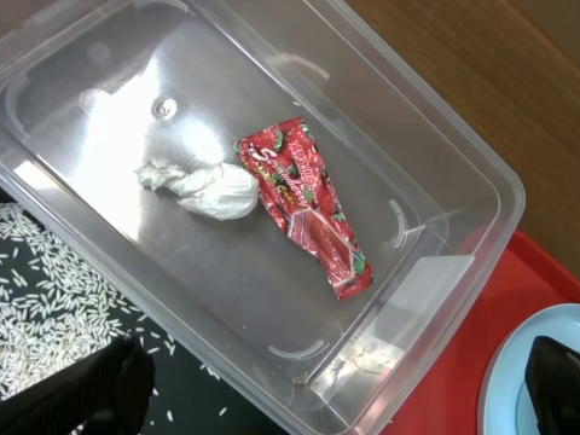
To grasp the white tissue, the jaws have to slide left.
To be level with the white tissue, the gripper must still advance 156 mm.
